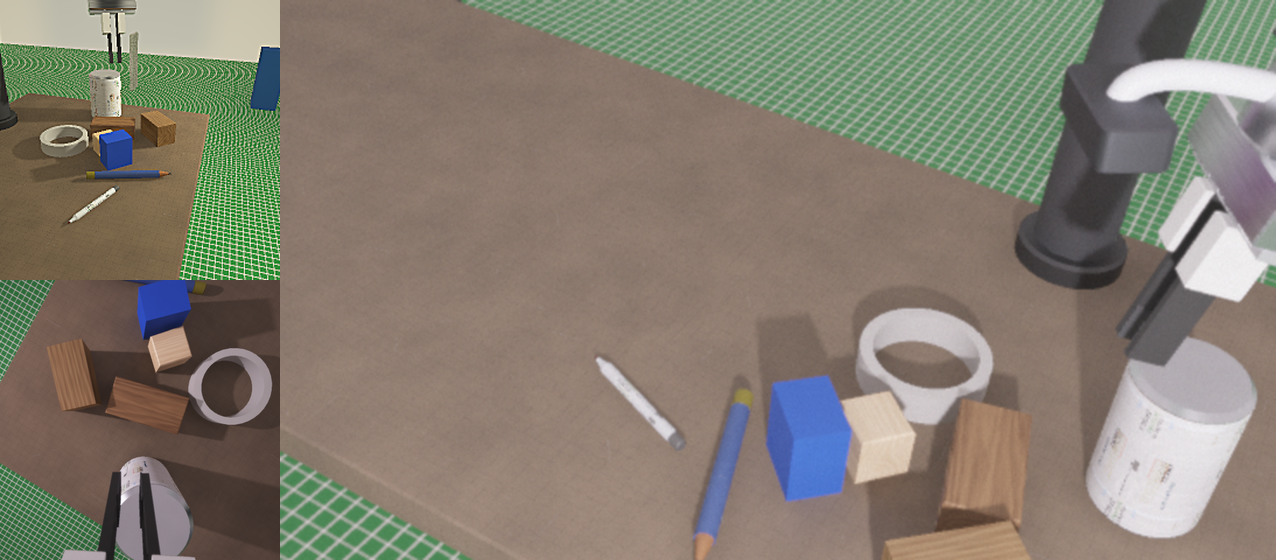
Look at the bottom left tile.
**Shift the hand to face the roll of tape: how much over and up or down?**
Right by 161 millimetres and up by 56 millimetres.

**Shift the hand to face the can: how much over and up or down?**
Right by 30 millimetres and down by 40 millimetres.

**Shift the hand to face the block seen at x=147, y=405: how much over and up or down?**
Right by 19 millimetres and up by 31 millimetres.

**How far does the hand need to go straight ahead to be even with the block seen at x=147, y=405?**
Around 120 millimetres.

